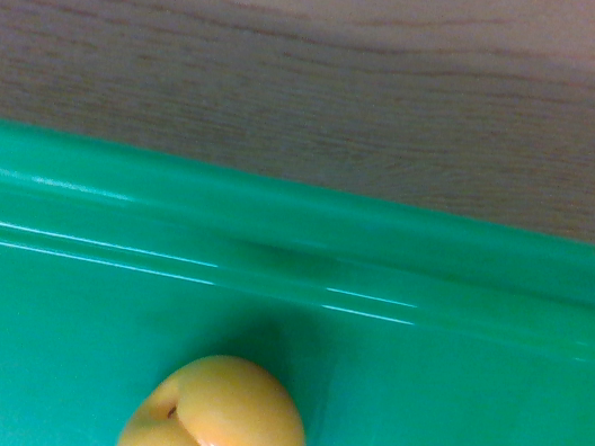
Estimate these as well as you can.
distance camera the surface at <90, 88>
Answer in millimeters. Roughly 260 mm from the viewpoint.
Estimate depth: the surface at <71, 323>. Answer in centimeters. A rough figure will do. Estimated at 26 cm.
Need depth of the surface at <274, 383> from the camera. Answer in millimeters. Estimated at 229 mm.
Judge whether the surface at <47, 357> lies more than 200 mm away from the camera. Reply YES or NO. YES
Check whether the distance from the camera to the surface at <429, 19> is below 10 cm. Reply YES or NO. NO
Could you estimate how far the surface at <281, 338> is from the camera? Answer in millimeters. It's roughly 260 mm from the lens.
